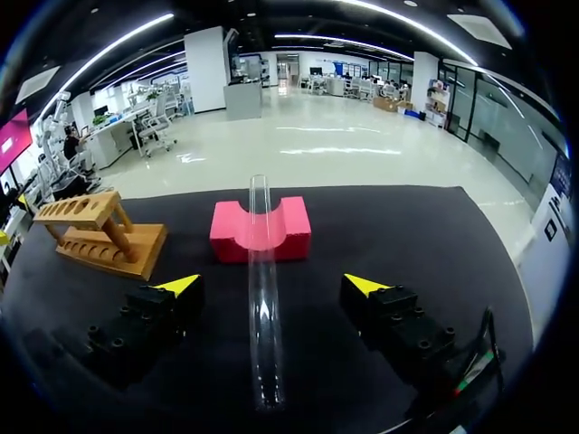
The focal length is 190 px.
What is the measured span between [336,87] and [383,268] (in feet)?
21.966

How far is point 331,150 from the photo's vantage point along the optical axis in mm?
2272

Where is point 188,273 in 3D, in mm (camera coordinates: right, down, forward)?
(-81, 57, 155)

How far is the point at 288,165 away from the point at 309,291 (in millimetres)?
1920

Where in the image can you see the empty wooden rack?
(98, 233)

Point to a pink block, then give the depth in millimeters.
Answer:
[261,231], 159 millimeters

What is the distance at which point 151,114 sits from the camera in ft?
8.225

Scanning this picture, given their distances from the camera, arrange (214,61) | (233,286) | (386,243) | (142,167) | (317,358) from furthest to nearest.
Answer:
(214,61), (142,167), (386,243), (233,286), (317,358)

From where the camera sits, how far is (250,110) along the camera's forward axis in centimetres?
329.5

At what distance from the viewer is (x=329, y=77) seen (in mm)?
5045

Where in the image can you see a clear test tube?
[263,299]

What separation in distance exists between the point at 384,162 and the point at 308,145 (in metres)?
1.016

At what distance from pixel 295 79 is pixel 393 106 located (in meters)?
3.269

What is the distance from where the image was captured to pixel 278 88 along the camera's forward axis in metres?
5.108

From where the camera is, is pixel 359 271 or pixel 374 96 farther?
pixel 374 96

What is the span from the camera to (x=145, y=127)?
2.405 m

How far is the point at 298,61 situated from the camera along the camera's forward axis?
4.816 meters

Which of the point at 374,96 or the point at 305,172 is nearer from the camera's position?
the point at 305,172

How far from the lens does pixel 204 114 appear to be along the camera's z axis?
13.764 feet

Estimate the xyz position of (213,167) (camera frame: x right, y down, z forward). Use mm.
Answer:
(-708, -478, 2005)
